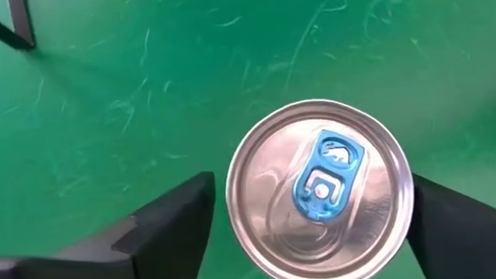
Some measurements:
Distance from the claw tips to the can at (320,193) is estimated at 1.7 centimetres.
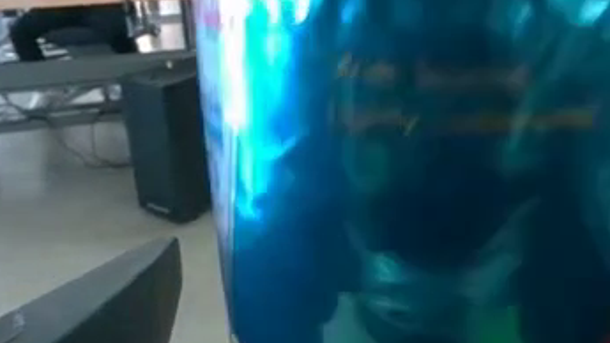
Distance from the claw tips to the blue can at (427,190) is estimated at 5.6 centimetres.
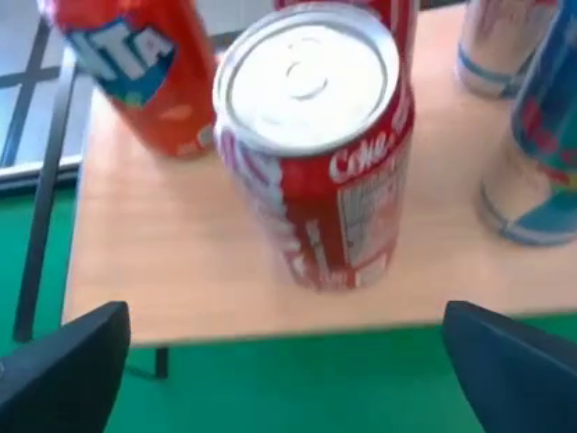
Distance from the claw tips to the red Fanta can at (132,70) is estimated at 15.9 centimetres.
